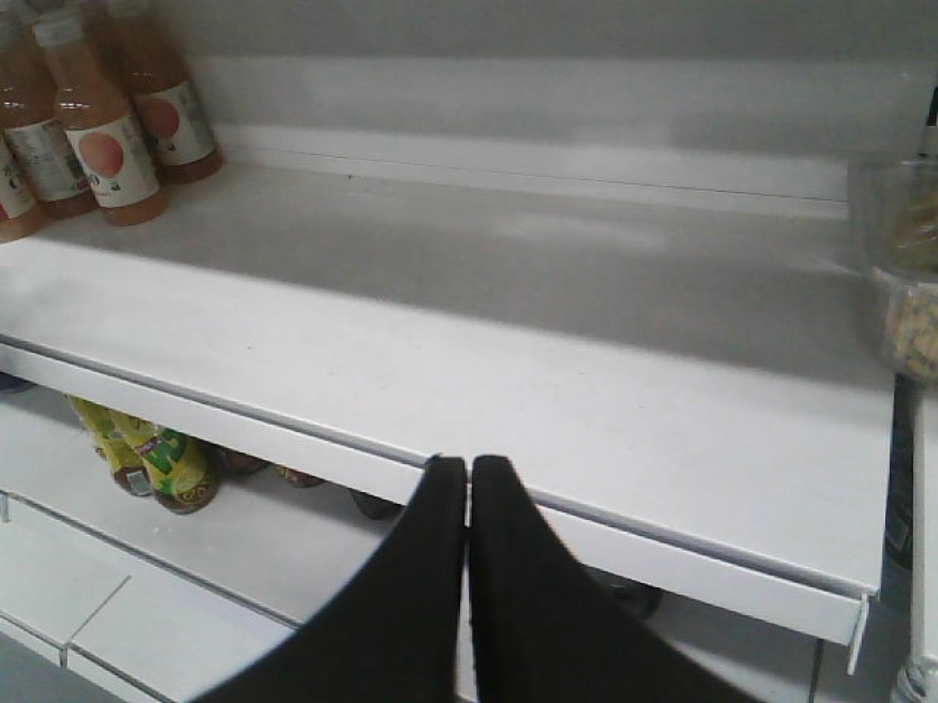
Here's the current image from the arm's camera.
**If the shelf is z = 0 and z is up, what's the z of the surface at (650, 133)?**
around 2.6 inches

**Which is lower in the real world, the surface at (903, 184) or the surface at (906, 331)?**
the surface at (906, 331)

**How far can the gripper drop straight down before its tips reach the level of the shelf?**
around 8.2 inches

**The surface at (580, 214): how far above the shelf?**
around 0.0 inches

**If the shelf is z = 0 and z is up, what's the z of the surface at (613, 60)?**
around 5.0 inches

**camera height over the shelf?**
around 11.8 inches

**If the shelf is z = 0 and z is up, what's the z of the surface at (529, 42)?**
around 5.5 inches

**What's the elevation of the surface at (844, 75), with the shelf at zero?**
around 4.6 inches

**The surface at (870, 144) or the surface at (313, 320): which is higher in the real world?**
the surface at (870, 144)

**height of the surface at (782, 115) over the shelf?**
around 3.4 inches

